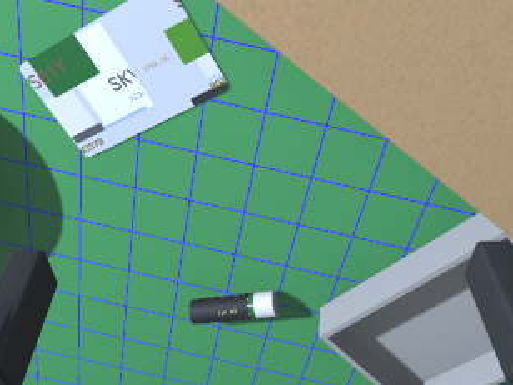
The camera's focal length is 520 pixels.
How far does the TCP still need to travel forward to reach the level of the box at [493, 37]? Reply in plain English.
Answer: The approach-axis offset between the TCP and the box is 7.7 cm.
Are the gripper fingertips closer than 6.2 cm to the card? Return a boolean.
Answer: False
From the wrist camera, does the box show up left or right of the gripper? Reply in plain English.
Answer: Relative to the gripper, the box is on the right.
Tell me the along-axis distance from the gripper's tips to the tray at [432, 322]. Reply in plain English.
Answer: To be level with the tray, the gripper must still advance 8.1 cm.
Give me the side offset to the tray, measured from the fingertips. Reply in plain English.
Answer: The lateral move that lines the hand up with the tray is 9.8 cm right.
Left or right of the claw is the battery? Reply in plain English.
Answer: Horizontally, the battery is offset from the gripper to the left.
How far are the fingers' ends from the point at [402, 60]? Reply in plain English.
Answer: From the end effector fingertips to the point at [402, 60] it is 9.5 cm.
